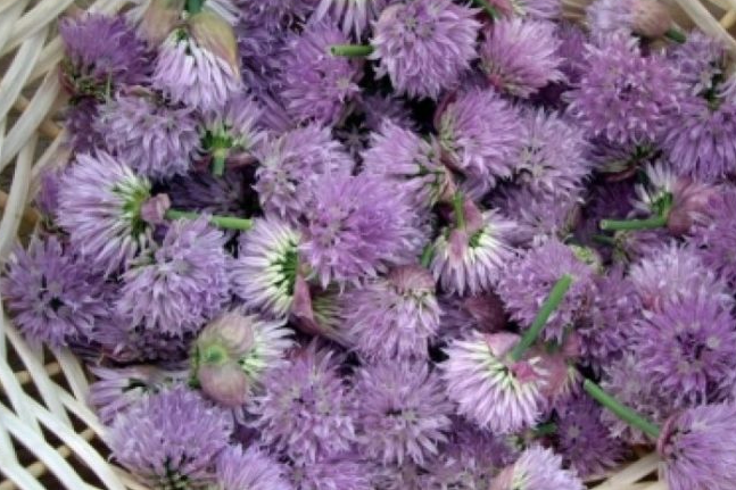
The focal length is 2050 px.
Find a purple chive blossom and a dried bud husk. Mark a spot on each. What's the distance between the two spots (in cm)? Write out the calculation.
Purple chive blossom: pixel (104, 212), depth ≈ 49.4 cm
Dried bud husk: pixel (216, 38), depth ≈ 49.5 cm
Offset in the image plane ≈ 5.0 cm
Depth offset = 49.5 − 49.4 = 0.1 cm
Total distance = √(offset in the image plane² + depth offset²) = √(5.0² + 0.1²) = 5.0 cm
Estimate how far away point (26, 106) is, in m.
0.525
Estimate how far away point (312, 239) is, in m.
0.493
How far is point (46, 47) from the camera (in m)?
0.524
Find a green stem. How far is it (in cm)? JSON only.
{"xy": [542, 317], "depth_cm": 49.1}
